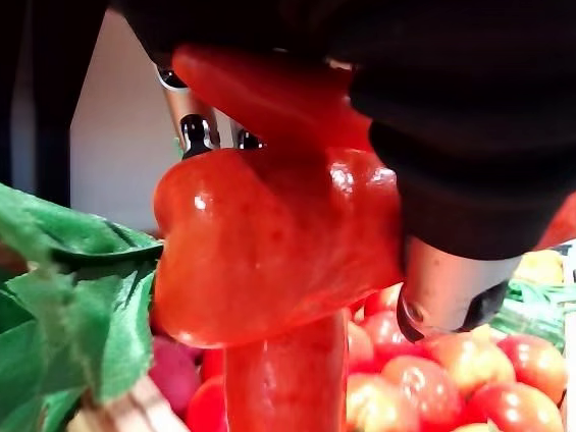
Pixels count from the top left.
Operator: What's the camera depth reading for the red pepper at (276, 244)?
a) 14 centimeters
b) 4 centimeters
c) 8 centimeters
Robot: c
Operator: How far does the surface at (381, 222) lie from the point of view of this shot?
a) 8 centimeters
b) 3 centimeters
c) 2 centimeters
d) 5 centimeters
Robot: a
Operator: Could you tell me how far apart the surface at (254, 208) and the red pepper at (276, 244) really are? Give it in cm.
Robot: 1 centimeter
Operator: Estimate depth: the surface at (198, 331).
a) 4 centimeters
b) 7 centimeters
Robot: b
